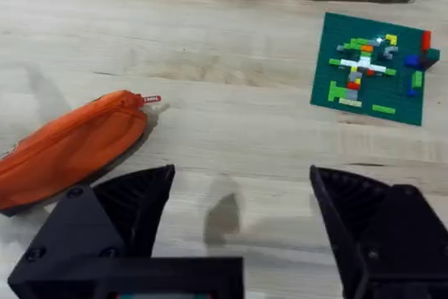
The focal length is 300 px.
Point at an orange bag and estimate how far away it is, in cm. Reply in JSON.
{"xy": [74, 145], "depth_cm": 36.3}
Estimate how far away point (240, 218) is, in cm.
40.5
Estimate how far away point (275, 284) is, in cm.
38.4
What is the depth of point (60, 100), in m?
0.449
